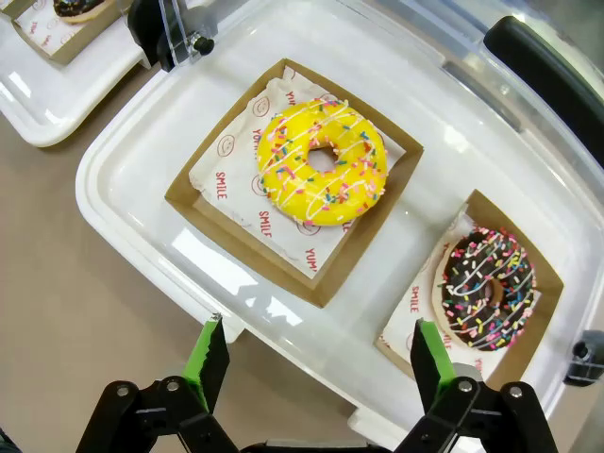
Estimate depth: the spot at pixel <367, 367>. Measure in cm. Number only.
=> 24.1
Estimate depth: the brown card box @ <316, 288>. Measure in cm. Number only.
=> 23.5
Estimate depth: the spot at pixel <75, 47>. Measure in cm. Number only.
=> 24.2
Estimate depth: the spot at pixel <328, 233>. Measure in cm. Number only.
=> 25.1
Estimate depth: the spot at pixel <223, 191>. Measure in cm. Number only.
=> 24.7
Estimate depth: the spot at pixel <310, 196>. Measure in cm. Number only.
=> 22.4
